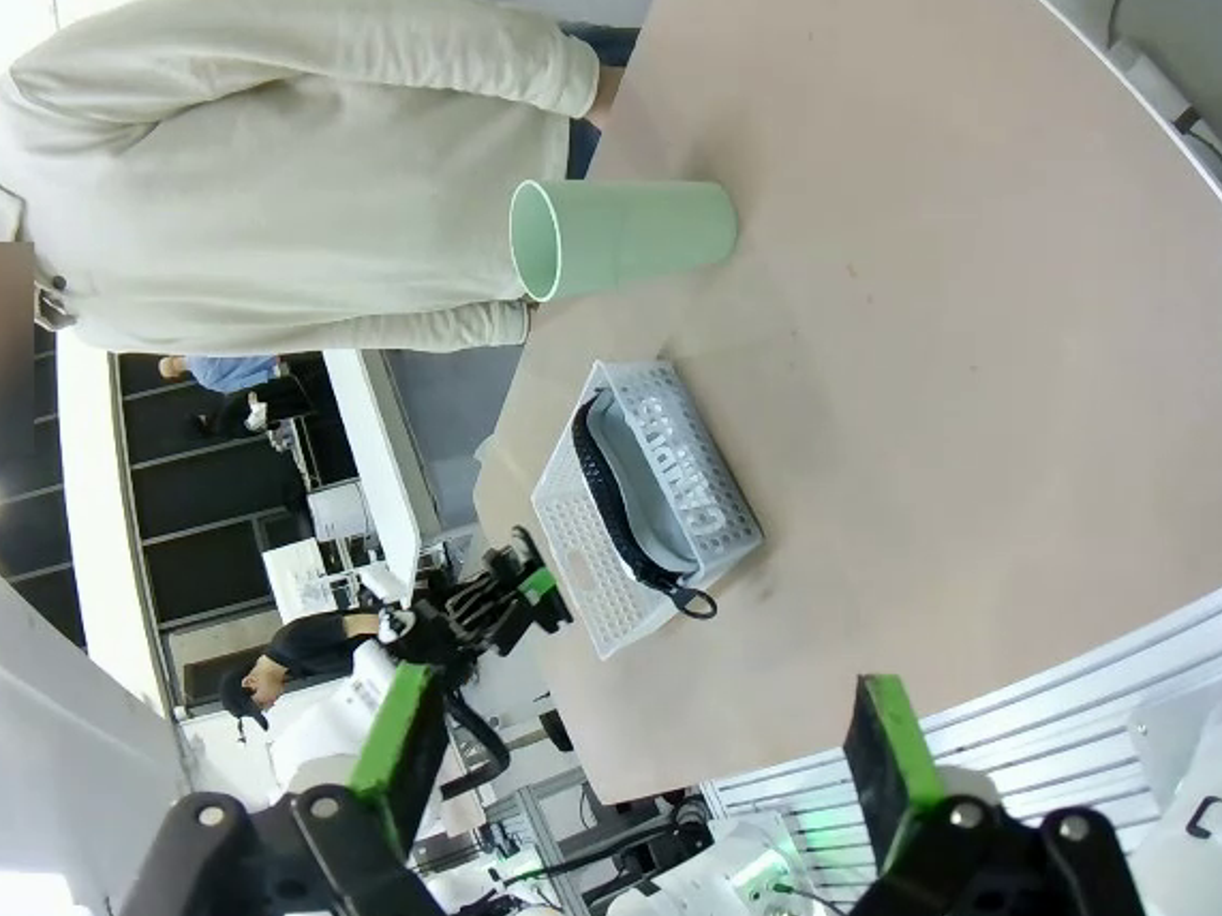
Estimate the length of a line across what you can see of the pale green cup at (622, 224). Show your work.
Real span ≈ 6.8 cm
Endpoints: (622, 182), (622, 283)
Apparent span = 283 − 182 = 101 px
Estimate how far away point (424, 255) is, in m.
0.78
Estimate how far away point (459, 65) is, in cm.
64.9
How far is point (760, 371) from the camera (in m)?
0.57
